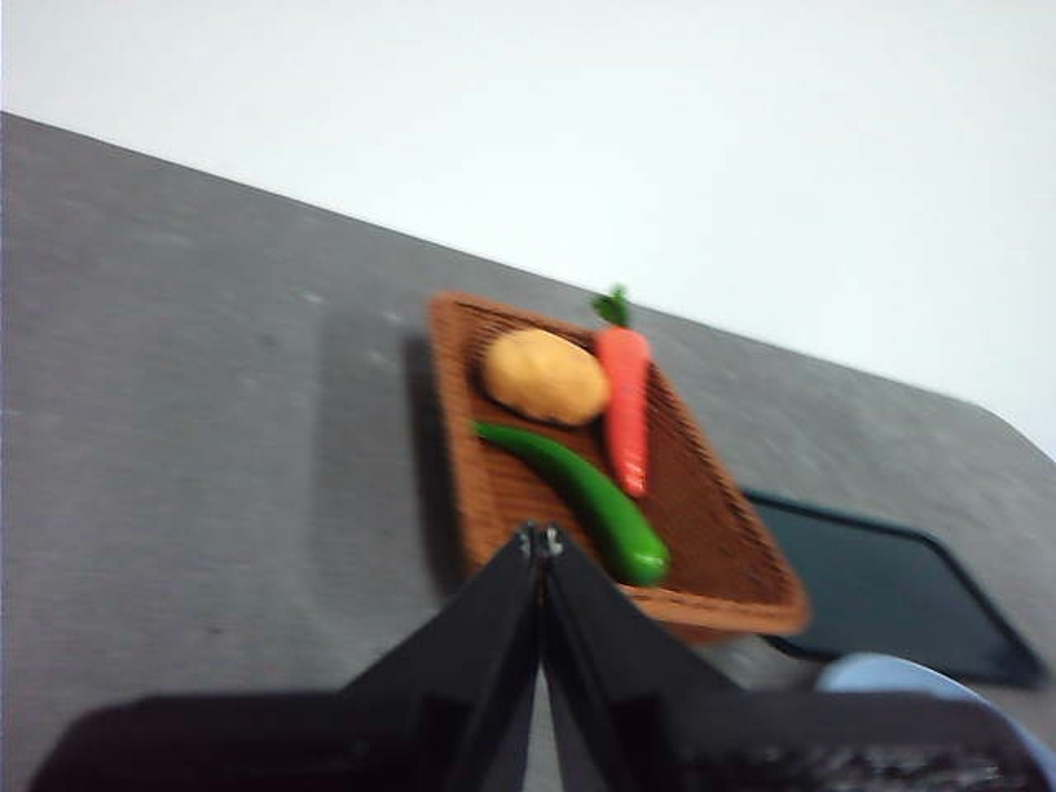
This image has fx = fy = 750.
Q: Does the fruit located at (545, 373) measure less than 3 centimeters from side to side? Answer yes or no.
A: no
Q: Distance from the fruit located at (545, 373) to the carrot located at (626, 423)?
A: about 6.9 centimeters
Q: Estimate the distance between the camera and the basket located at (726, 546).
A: about 45.2 centimeters
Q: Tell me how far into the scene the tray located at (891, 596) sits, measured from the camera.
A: about 56.7 centimeters
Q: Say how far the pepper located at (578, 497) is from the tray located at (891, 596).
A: about 27.8 centimeters
